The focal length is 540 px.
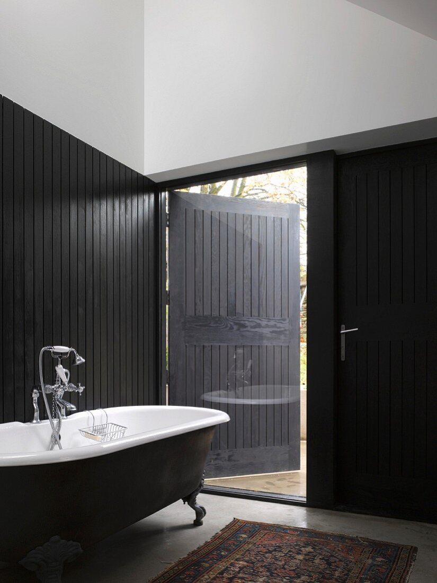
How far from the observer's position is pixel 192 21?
3781 millimetres

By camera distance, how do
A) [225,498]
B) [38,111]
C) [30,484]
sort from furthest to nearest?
[225,498], [38,111], [30,484]

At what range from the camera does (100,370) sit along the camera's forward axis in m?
3.31

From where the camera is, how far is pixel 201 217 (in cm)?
389

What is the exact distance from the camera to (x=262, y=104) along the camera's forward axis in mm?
3469

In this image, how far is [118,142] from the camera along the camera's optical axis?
362 centimetres

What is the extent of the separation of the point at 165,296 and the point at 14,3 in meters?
2.03

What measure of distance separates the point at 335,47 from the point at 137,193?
1.58m

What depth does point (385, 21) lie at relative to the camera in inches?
121

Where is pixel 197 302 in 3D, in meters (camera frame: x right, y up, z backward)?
(-0.15, -0.08, -3.86)

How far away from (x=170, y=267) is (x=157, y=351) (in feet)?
2.03

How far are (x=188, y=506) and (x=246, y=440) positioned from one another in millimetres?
597

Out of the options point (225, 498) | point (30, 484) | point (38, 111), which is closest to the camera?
point (30, 484)

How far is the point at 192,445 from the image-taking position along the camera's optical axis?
269cm

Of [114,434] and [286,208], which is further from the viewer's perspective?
[286,208]

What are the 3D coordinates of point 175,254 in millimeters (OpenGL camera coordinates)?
(-315, 274, -3971)

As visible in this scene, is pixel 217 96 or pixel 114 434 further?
pixel 217 96

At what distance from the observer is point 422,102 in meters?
2.96

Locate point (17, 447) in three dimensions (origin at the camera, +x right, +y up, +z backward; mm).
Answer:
(-926, -715, -2492)

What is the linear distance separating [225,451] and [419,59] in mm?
2698

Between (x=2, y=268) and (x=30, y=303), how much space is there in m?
0.26

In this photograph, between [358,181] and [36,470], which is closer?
[36,470]

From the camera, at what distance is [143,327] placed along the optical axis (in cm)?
378
